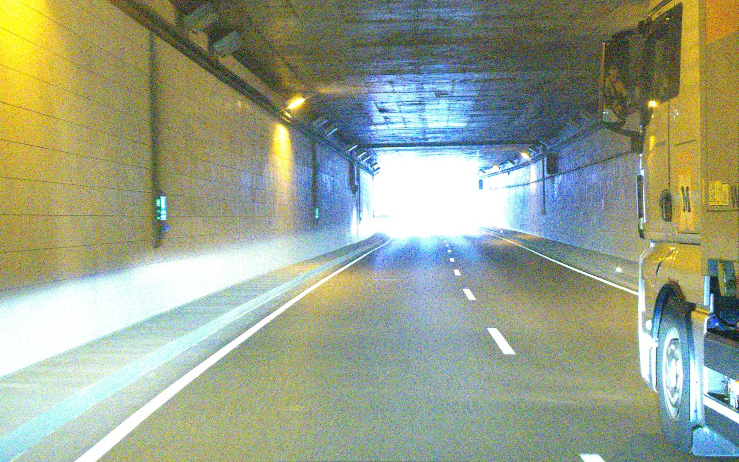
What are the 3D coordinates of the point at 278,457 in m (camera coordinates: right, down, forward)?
(-0.55, 1.41, 8.12)

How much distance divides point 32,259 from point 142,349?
2.23 meters

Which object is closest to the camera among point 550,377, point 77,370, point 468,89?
point 77,370

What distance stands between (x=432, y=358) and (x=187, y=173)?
6456 millimetres

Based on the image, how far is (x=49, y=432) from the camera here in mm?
8457

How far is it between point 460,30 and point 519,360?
416 inches

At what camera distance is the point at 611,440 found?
8.82m

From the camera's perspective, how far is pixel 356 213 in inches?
2210

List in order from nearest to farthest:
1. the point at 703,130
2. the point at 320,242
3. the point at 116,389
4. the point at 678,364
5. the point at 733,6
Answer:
the point at 733,6, the point at 703,130, the point at 678,364, the point at 116,389, the point at 320,242

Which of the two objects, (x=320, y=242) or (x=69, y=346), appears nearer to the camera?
(x=69, y=346)

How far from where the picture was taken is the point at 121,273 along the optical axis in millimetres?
14349

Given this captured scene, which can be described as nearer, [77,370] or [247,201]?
[77,370]

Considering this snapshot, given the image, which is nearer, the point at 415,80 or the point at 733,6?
the point at 733,6

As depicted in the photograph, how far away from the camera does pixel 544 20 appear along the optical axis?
22.1 metres

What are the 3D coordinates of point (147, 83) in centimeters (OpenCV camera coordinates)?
(-267, -173, 1604)

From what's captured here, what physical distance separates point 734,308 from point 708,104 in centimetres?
119

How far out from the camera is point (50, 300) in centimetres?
1154

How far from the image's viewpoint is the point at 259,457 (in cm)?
814

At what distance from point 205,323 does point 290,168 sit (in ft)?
54.5

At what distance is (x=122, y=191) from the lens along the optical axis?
1461 cm

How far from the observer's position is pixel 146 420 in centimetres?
950

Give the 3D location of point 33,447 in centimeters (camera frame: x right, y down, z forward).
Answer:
(-205, 135, 812)

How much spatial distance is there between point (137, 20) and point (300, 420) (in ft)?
24.5
